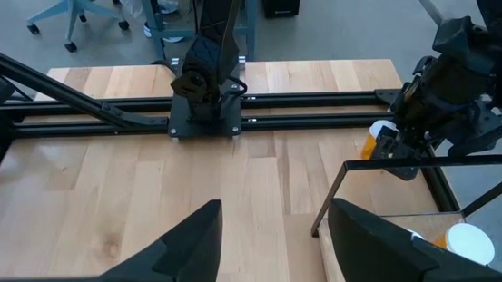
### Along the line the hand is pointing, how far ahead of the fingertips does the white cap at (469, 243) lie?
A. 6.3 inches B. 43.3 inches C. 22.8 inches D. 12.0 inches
A

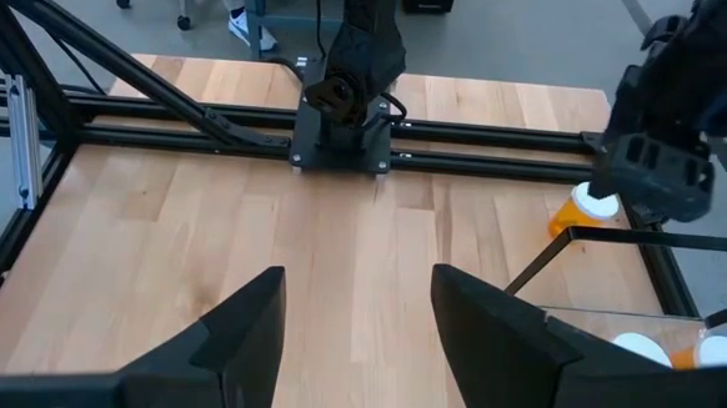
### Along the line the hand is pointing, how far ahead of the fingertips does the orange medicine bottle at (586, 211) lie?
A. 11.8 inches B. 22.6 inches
A

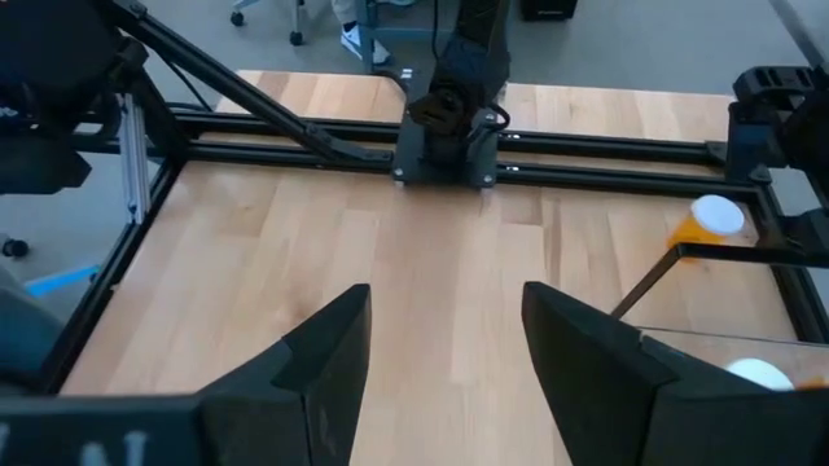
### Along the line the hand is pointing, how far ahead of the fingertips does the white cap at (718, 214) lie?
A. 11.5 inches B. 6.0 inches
A

